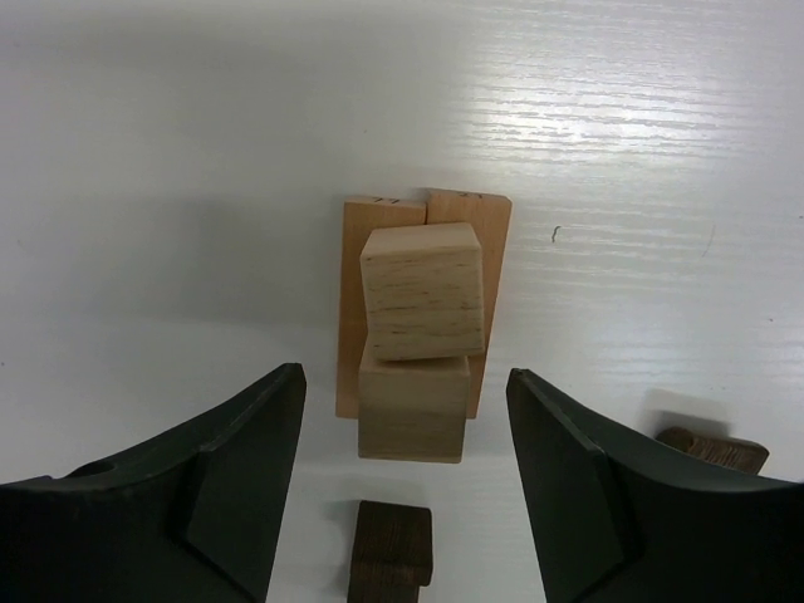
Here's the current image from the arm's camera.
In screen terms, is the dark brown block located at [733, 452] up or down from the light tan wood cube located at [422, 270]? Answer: Down
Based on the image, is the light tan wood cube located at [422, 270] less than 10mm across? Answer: No
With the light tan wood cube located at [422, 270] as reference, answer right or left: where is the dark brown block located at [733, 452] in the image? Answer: Right
